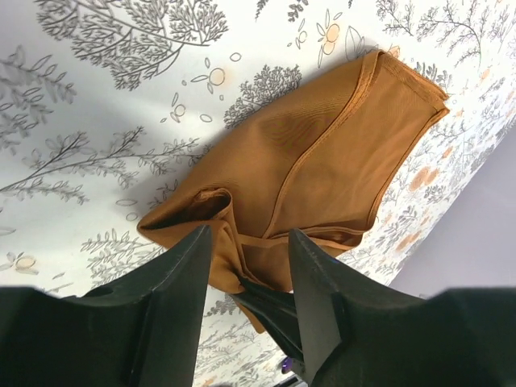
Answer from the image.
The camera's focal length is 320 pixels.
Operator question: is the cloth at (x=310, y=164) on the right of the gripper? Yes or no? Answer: yes
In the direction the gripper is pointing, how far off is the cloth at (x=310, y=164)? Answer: about 9.6 cm
